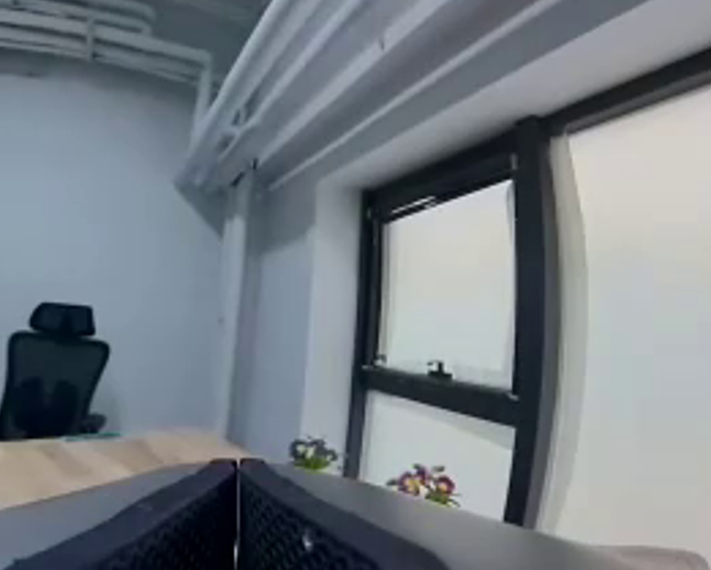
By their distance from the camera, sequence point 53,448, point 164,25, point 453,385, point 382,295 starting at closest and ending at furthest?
point 53,448 → point 453,385 → point 382,295 → point 164,25

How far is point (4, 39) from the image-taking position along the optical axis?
1.72m

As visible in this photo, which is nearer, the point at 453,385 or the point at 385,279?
the point at 453,385

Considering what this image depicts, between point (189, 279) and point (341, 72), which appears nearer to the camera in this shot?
point (341, 72)

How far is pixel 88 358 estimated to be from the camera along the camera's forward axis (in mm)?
1699

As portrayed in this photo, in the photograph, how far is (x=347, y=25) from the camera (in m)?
1.13

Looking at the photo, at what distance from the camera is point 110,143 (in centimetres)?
239.9

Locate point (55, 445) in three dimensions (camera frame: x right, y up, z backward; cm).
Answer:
(-73.5, -43.4, -82.9)

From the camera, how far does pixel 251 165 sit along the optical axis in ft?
7.84

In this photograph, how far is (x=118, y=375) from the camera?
2.37 m

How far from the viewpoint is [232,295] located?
2.33m

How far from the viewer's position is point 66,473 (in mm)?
696

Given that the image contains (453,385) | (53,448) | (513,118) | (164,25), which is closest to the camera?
(53,448)

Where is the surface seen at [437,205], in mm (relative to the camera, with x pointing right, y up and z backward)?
(339, 317, -1716)

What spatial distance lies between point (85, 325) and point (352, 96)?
1.68 m

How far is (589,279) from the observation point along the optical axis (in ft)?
3.96

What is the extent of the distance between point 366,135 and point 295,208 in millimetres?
676

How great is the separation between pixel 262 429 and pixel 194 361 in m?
0.81

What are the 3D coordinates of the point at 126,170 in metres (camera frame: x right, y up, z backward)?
(-1.541, 0.801, -2.458)

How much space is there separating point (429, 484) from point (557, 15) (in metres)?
1.08

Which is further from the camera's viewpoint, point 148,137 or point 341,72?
point 148,137

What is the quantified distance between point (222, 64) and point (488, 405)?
2.65 metres

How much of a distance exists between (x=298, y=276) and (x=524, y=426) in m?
1.23
